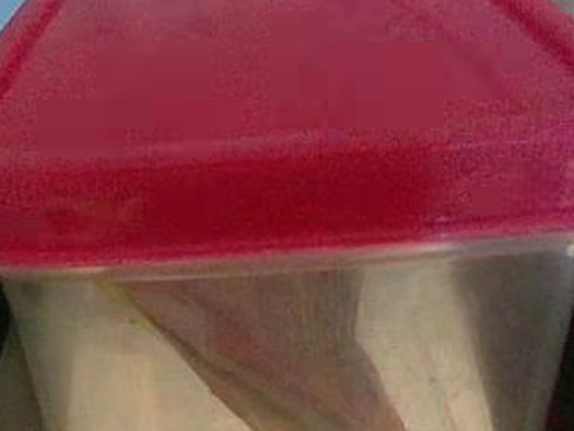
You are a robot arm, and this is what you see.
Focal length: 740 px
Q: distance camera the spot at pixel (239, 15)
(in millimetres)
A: 85 millimetres
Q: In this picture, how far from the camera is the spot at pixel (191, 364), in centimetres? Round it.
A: 7 centimetres
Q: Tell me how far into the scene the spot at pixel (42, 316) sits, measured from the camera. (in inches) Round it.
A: 3 inches
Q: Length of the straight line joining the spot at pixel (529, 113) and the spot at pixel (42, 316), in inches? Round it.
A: 2 inches
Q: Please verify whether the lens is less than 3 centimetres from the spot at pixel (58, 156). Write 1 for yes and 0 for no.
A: 0
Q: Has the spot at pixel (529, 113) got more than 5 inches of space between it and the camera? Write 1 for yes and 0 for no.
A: 0
